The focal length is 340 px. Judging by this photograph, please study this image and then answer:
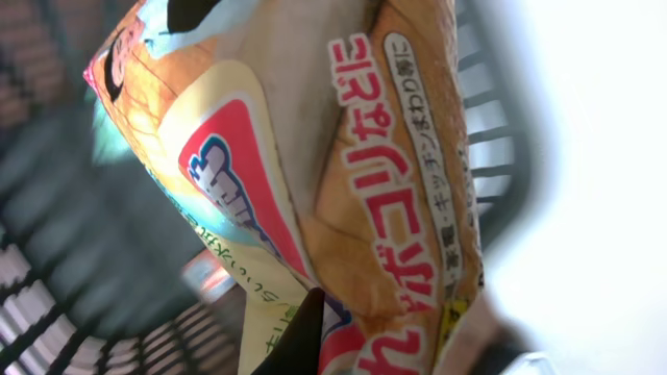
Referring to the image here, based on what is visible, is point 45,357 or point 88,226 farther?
point 88,226

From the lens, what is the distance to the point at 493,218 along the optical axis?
1.019 feet

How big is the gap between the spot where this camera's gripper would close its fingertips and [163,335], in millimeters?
293

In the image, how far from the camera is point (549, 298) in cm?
56.2

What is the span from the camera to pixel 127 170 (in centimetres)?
34.4

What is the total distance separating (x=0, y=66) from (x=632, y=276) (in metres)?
0.694

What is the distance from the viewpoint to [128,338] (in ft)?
1.080

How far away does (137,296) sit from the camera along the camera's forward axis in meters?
0.337

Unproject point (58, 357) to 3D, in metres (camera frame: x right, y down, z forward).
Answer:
(-0.235, 0.144, 0.284)

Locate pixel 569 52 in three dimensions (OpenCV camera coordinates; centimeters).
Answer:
(27.1, -15.8, 39.0)

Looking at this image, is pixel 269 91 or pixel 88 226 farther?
pixel 88 226

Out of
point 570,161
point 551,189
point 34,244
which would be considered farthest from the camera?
point 551,189

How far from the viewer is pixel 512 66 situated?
0.287 metres

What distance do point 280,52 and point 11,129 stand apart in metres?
0.349

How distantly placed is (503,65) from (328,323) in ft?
0.948

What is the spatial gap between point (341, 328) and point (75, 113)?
1.209 ft

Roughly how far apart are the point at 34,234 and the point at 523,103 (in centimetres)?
44.9

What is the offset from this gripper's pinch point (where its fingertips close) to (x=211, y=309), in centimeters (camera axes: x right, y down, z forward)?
(-12.1, 8.5, 23.3)

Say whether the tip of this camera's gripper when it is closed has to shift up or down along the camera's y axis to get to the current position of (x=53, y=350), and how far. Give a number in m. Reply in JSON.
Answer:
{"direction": "down", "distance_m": 0.104}

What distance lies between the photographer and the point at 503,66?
0.287m

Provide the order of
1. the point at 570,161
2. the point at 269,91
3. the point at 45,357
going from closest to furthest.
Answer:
the point at 269,91 < the point at 45,357 < the point at 570,161

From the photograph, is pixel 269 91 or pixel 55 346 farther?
pixel 55 346

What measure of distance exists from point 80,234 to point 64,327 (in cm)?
8.3

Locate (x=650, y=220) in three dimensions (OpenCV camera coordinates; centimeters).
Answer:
(37.9, 3.9, 40.4)

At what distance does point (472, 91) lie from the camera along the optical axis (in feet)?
1.014

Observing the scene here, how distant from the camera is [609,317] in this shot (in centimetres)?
49.9

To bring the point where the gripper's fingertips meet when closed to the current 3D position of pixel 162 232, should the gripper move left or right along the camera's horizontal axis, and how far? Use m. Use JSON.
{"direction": "left", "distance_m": 0.182}
